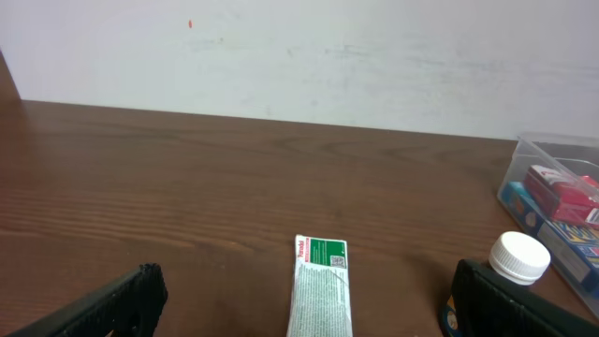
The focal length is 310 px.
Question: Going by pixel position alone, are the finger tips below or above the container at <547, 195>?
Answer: Below.

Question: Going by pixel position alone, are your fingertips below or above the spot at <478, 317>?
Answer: Above.

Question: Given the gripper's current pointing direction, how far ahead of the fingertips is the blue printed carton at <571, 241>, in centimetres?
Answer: About 17.6 centimetres.

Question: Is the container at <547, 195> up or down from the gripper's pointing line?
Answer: Down.

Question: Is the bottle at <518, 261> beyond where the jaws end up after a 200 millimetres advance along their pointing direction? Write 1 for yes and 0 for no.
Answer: 0

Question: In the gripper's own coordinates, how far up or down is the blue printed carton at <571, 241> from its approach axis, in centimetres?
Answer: 13.2 centimetres down.

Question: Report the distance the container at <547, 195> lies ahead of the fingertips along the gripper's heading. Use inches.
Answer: About 9.0 inches.

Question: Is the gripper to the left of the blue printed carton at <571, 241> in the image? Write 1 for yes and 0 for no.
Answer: 1

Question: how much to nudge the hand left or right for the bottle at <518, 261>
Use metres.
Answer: 0.139 metres right.

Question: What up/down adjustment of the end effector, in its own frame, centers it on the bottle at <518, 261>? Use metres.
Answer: 0.066 metres down.

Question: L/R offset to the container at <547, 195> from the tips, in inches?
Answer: 11.2 inches right.

